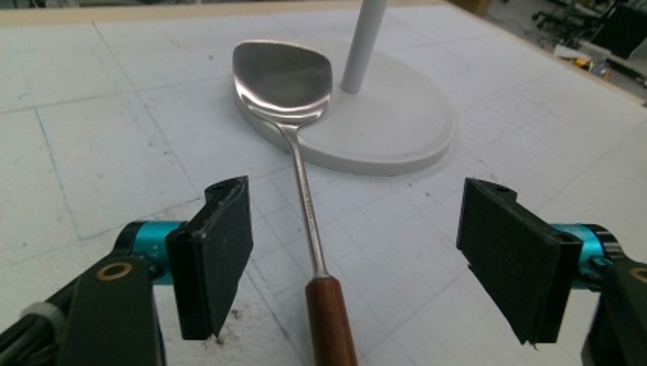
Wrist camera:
Q: i need the depth for the surface at (x=23, y=69)
A rough figure will do.
A: 26 cm
Q: Give an estimate of the distance between the surface at (x=464, y=102) and the surface at (x=417, y=266). A rough figure will do.
A: 24 cm
Q: Now determine: the surface at (x=591, y=61) or the surface at (x=417, y=266), which is farther from the camera?
A: the surface at (x=591, y=61)
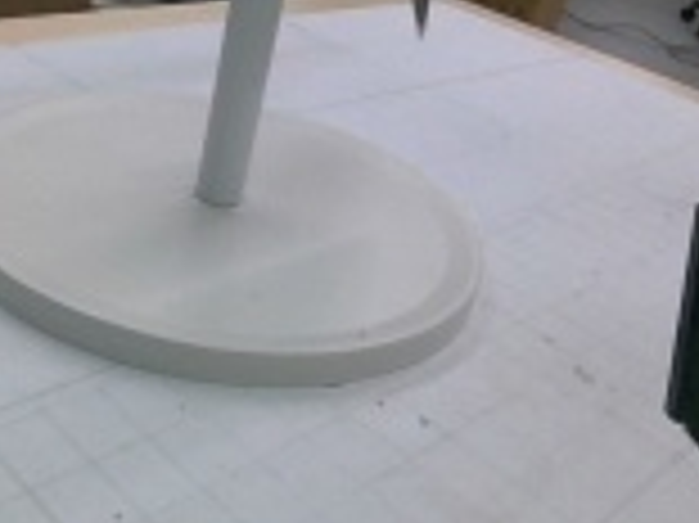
Q: i need the depth for the surface at (x=696, y=133)
A rough figure will do.
A: 64 cm
Q: Give an estimate of the distance between the surface at (x=78, y=453) and the surface at (x=65, y=241). A rough figure will do.
A: 10 cm
Q: Now determine: the surface at (x=11, y=417) or the surface at (x=65, y=241), which is farther from the camera?
A: the surface at (x=65, y=241)
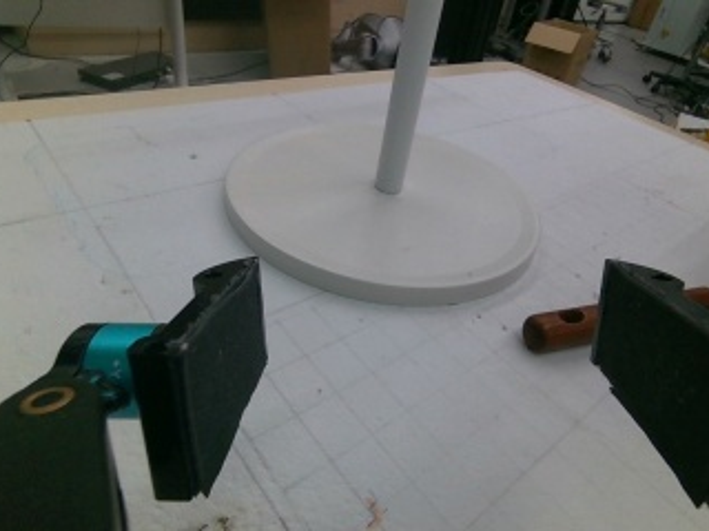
Q: i need the depth for the surface at (x=621, y=271)
A rough figure will do.
A: 9 cm
Q: Give an estimate of the distance between the surface at (x=351, y=56) and the surface at (x=430, y=268). A rough figure will do.
A: 254 cm
Q: Now determine: the surface at (x=3, y=231) or the surface at (x=235, y=151), which is farther from the camera?
A: the surface at (x=235, y=151)
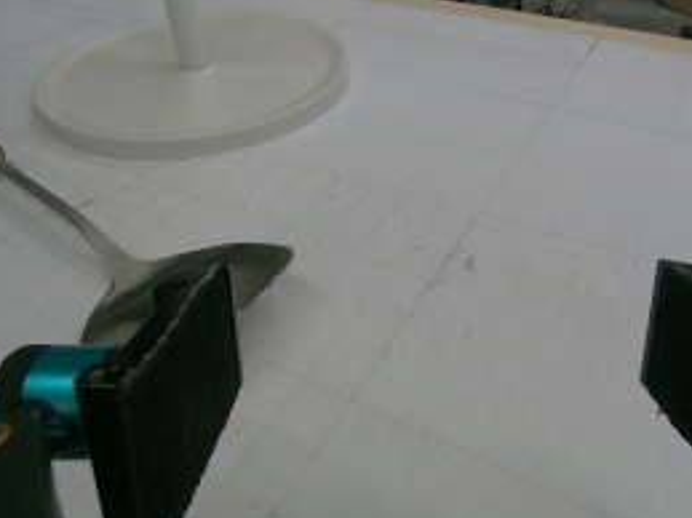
Q: i need the depth for the surface at (x=265, y=436)
A rough figure will do.
A: 20 cm
Q: Give an estimate of the distance between the surface at (x=265, y=436) and the surface at (x=549, y=311). A rough figure will do.
A: 12 cm
Q: Now determine: the surface at (x=231, y=236) or the surface at (x=410, y=4), which is farther from the camera?
A: the surface at (x=410, y=4)
